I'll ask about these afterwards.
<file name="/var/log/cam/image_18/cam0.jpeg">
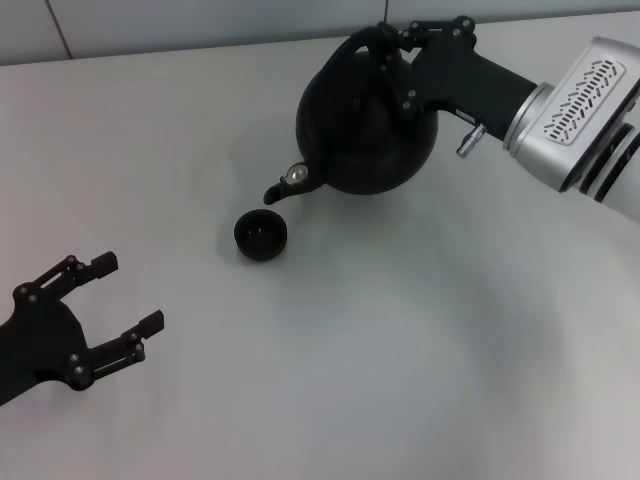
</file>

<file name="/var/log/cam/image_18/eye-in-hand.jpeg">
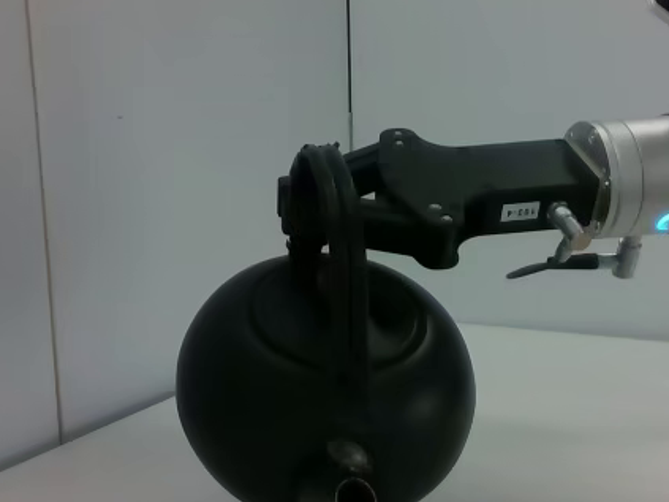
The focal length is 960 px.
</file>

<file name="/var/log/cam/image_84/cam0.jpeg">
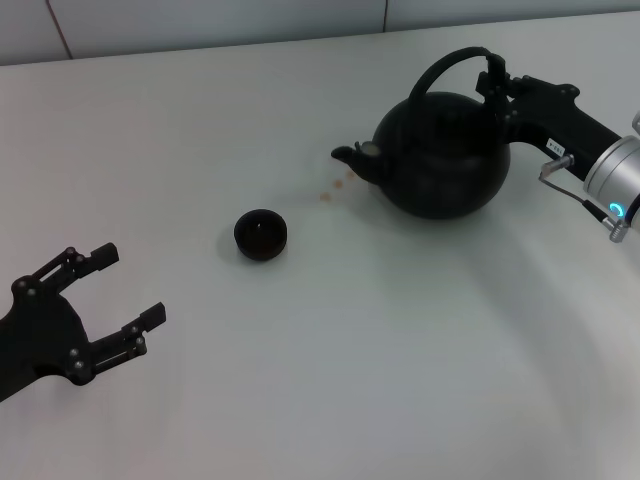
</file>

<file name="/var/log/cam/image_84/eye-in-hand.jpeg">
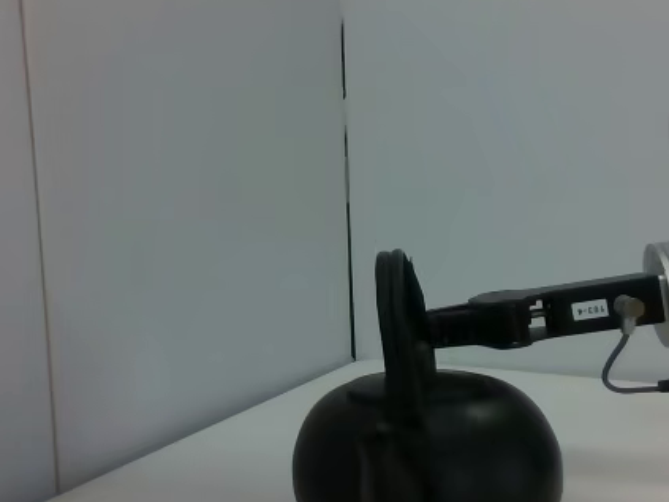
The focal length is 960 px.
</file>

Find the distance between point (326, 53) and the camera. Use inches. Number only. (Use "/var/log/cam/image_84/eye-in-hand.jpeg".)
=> 36.2
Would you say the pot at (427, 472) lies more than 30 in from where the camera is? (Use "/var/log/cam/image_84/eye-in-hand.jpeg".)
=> No.
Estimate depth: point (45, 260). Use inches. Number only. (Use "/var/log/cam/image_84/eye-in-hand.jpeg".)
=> 24.3
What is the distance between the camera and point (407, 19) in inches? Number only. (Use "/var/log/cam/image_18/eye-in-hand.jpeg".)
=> 36.0
